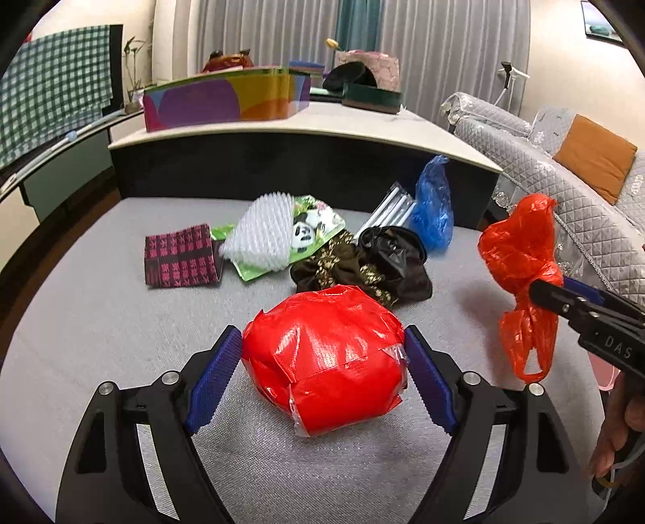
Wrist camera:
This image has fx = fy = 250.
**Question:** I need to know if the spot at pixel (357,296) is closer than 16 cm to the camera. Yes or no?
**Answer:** yes

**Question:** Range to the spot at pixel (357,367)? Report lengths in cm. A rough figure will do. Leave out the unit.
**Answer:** 10

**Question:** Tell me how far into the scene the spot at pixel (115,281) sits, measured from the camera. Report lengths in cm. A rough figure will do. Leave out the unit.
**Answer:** 19

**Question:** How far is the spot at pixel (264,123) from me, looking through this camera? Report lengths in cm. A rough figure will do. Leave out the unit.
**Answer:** 26

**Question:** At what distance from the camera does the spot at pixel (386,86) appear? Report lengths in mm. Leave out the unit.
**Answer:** 630

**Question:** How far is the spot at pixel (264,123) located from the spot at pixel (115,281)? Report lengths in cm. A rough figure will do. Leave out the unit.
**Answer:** 25

